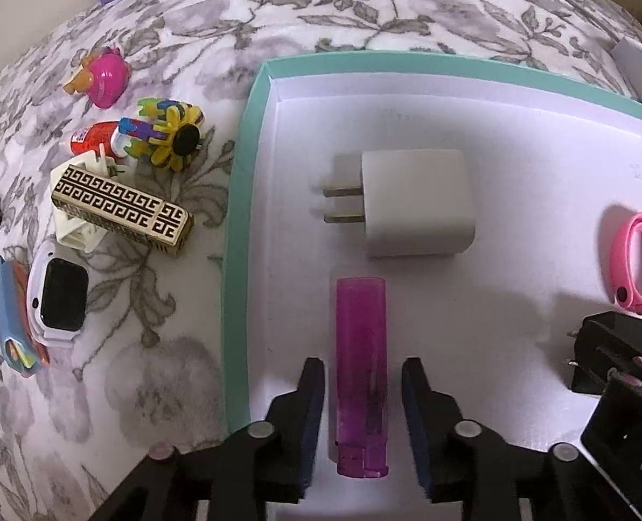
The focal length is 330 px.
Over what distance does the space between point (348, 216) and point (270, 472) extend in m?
0.103

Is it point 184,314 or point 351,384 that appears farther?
point 184,314

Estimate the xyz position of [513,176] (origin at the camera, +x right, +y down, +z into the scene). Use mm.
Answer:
(97, -45, 145)

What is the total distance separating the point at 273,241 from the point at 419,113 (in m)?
0.102

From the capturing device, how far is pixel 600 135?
5.85 inches

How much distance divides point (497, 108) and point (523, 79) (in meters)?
0.025

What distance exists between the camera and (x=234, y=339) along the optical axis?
11.5 centimetres

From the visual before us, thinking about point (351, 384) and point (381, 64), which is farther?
point (381, 64)

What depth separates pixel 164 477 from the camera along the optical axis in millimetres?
58

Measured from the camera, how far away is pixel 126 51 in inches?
8.34

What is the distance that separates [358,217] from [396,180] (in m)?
0.026

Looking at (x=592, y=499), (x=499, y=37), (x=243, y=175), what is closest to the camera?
(x=592, y=499)

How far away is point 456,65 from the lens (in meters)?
0.142

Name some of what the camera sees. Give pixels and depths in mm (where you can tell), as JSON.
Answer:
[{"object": "flower toy", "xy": [176, 134], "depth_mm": 146}, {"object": "white charger", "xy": [418, 201], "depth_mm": 116}, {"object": "patterned gold box", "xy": [121, 209], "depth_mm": 135}, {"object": "white smartwatch", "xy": [60, 295]}, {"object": "teal-rimmed white tray", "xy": [240, 215], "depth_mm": 129}, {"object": "pink toy", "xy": [103, 72]}]

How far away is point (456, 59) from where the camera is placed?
0.452 feet

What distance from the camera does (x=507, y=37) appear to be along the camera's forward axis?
0.592ft

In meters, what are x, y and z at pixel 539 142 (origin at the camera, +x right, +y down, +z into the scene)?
(0.121, -0.070, 0.149)

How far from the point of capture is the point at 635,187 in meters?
0.137
